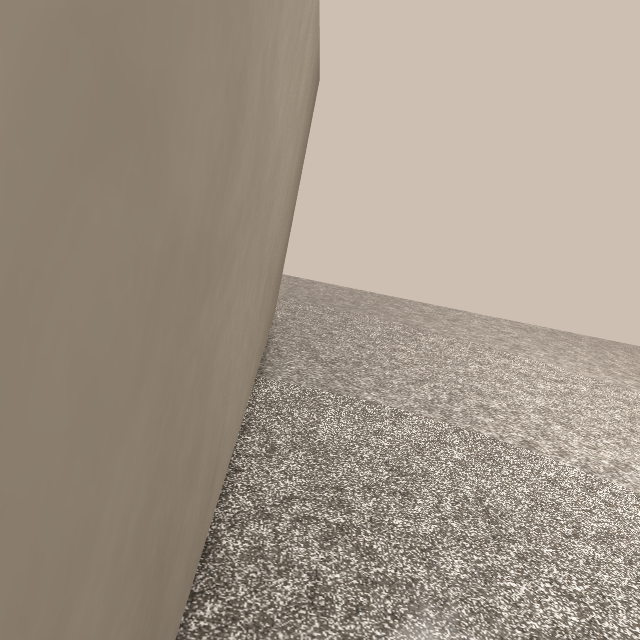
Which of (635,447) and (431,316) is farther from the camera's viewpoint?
(431,316)

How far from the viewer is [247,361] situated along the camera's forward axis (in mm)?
1808

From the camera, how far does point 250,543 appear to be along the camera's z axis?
1.558 m

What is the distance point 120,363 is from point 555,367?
13.216 ft

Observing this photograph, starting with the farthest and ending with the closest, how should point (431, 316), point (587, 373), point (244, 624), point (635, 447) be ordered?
1. point (431, 316)
2. point (587, 373)
3. point (635, 447)
4. point (244, 624)

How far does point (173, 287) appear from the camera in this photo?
0.499 m

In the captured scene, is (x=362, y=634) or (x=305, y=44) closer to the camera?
(x=362, y=634)

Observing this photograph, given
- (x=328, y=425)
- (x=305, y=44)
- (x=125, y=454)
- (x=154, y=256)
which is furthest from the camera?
(x=328, y=425)

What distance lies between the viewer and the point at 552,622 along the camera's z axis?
1501mm

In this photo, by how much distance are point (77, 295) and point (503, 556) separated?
5.707 feet

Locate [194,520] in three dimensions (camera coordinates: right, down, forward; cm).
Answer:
(-23.2, 37.1, 110.7)

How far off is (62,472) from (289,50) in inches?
40.24

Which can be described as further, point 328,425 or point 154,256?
point 328,425

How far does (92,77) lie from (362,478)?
74.36 inches

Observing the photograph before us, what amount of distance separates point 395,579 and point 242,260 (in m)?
0.975

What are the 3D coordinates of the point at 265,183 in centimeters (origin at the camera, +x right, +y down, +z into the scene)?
(-10.9, -27.2, 119.4)

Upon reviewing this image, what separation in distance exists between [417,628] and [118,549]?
1.110m

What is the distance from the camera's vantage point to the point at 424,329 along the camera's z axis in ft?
14.129

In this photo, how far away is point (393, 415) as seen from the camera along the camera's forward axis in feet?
8.558

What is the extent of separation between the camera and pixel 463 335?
14.358 ft

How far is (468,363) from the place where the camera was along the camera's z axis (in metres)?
3.670

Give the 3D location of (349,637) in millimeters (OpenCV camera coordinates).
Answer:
(65, 697, 1314)

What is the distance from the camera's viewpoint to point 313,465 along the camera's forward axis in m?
2.030
